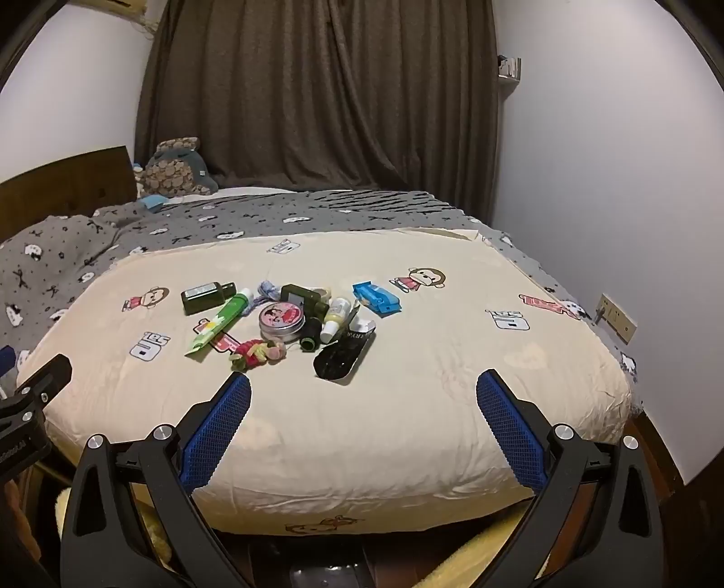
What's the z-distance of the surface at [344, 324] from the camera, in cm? about 39.0 cm
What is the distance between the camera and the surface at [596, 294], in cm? about 103.0 cm
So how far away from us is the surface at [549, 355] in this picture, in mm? about 344 mm
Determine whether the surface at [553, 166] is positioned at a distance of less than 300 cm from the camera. yes
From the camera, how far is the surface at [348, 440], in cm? about 25.7 cm
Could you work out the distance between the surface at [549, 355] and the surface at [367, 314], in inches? about 11.7 in
